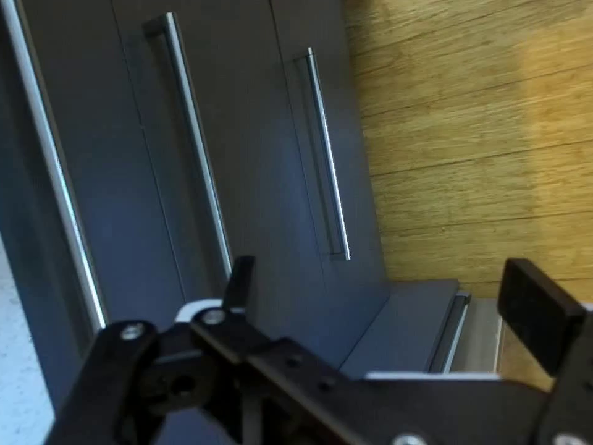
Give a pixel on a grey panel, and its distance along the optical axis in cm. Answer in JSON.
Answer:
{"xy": [404, 324], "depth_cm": 84.5}

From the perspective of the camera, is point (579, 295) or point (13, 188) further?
point (579, 295)

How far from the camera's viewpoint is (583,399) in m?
0.08

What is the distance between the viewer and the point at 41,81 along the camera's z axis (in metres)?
0.30

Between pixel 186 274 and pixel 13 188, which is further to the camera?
pixel 186 274

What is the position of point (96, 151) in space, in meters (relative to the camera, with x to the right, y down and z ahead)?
(-0.160, -0.057, 0.361)

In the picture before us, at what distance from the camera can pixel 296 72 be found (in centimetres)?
71.0

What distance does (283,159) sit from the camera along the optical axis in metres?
0.65

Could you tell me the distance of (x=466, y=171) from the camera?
97.1 centimetres

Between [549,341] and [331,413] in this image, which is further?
[549,341]

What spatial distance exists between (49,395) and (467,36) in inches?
36.65

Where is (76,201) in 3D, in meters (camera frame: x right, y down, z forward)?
(-0.153, -0.014, 0.313)

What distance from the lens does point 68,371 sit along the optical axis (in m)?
0.31

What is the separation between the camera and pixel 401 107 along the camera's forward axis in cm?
100.0

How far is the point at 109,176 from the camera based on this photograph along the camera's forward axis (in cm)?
37.0

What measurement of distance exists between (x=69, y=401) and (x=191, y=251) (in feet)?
1.22

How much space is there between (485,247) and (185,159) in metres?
0.75

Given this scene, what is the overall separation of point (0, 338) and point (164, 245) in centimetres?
16.7

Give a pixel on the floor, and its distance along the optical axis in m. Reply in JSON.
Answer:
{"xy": [481, 142], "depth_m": 0.945}
